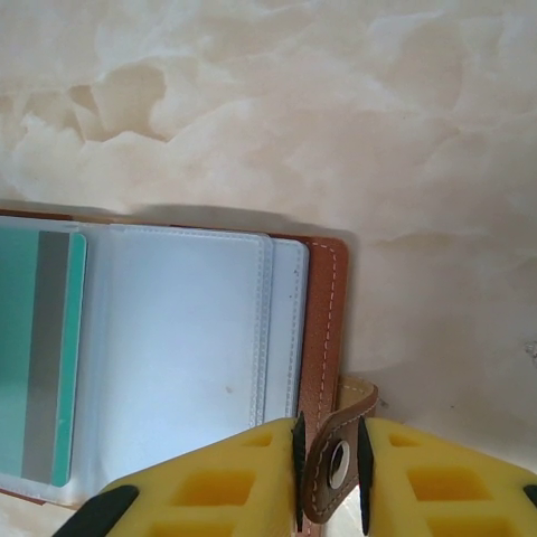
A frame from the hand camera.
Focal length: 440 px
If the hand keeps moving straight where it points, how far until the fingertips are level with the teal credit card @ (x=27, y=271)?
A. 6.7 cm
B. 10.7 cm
A. 6.7 cm
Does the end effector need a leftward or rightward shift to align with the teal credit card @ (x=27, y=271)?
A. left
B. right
A. left
